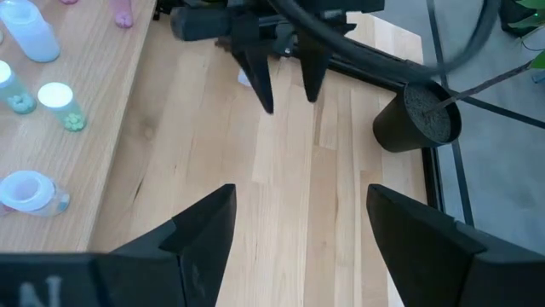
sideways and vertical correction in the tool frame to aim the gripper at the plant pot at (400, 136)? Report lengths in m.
0.20 right, then 0.08 down
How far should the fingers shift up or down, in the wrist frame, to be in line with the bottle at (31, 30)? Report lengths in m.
0.08 up
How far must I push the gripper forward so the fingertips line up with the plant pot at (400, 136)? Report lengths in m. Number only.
0.35
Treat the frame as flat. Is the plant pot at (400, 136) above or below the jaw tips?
above
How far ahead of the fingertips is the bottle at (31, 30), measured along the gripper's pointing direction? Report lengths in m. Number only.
0.21
